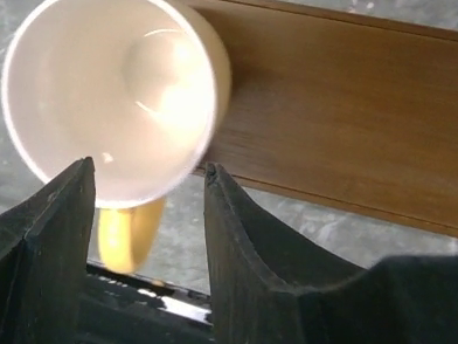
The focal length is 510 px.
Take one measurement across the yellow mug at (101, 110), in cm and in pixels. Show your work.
True size ≈ 8.0 cm
Edge pixels: (6, 57), (196, 164)
Size in pixels = √((196 − 6)² + (164 − 57)²) = 218 px
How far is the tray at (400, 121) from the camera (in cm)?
26.0
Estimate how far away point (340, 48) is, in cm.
25.4
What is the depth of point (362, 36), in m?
0.25
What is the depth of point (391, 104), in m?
0.25
